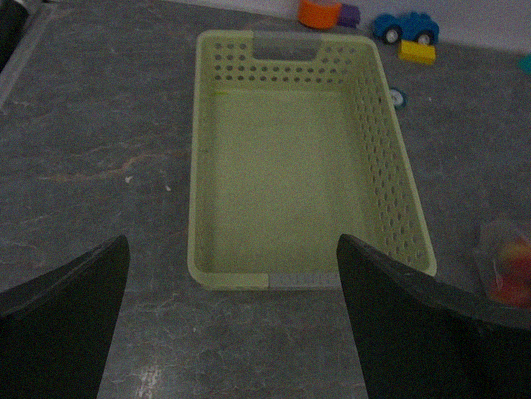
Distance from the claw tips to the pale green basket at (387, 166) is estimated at 285mm.
